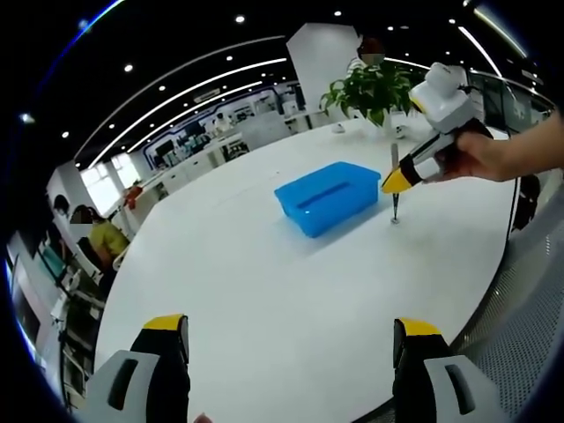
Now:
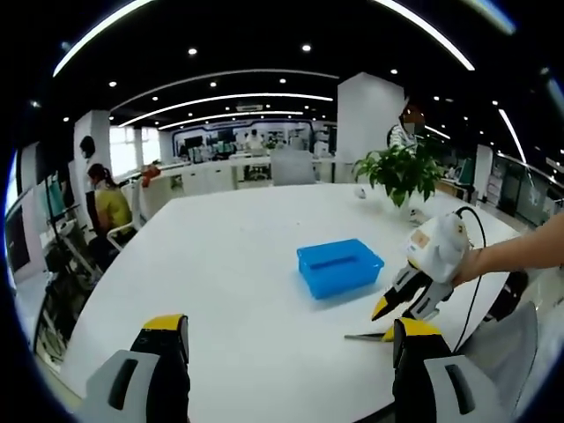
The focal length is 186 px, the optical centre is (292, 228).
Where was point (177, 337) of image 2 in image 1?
on the gripper
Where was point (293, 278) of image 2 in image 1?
[281, 225]
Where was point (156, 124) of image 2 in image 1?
[123, 149]
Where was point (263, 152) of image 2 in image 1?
[235, 130]
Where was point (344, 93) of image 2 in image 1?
[295, 49]
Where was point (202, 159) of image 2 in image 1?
[179, 160]
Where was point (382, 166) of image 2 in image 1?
[350, 93]
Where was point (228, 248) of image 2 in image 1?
[210, 222]
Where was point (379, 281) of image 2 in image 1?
[382, 197]
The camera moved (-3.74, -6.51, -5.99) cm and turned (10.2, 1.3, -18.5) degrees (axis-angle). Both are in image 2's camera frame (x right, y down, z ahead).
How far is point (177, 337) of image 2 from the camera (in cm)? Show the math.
Match in image 1: it moves with the camera, so can't triangulate
Depth by eye ≈ 6.8 cm
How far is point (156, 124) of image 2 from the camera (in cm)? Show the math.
Match in image 1: (123, 149)
Lens distortion: too large to triangulate
Depth by eye ≈ 407.7 cm
